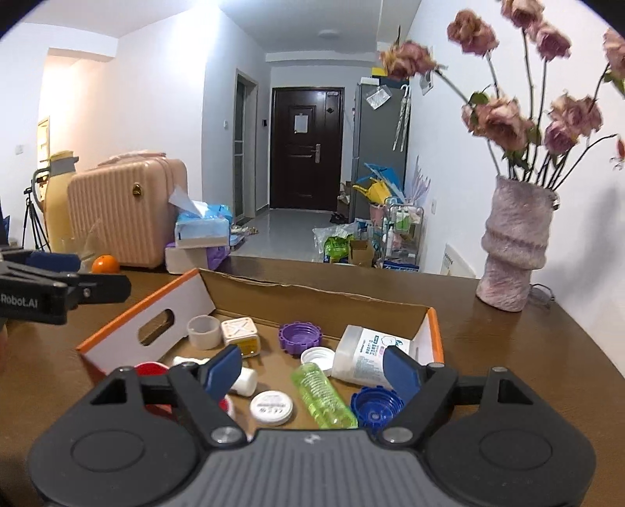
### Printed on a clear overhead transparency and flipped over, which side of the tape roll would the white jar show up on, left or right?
left

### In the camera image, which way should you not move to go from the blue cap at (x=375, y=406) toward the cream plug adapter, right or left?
right

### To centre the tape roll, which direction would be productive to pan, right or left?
left

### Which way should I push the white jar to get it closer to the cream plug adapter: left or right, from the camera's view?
left

